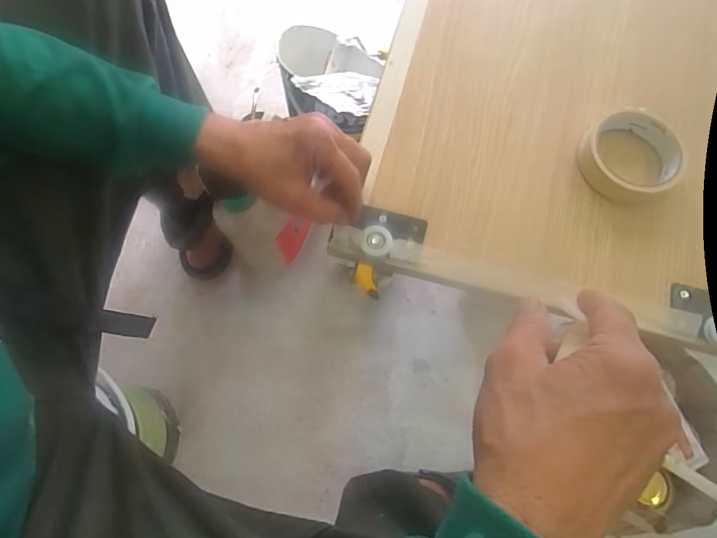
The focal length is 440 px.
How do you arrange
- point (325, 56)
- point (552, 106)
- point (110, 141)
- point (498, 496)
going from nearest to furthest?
point (498, 496), point (110, 141), point (552, 106), point (325, 56)

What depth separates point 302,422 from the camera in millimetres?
702

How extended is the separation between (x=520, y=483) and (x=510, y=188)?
322 mm

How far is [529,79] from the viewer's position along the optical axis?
476 mm

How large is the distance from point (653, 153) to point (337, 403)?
0.541 metres

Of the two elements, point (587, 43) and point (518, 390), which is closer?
point (518, 390)

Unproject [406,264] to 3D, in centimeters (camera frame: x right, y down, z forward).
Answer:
(4.4, -0.4, 40.5)

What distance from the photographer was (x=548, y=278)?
395 millimetres

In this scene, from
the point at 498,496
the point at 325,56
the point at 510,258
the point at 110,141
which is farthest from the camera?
the point at 325,56

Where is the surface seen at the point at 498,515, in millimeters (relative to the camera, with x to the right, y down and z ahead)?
(52, 91, 163)

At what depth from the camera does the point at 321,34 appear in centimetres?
67.9

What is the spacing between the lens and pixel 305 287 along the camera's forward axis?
756mm

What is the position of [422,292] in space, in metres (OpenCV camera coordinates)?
(0.112, 0.042, 0.768)

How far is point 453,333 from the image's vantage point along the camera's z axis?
739 mm

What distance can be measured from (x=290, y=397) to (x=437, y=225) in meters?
0.427

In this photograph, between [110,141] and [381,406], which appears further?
[381,406]

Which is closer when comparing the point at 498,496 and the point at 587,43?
the point at 498,496

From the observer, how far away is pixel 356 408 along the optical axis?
0.705 meters

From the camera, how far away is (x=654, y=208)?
42.5 centimetres

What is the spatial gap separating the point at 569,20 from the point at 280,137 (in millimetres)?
378

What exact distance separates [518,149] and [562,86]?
0.301 ft

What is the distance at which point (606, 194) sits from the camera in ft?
1.407

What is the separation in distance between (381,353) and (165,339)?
1.182 feet
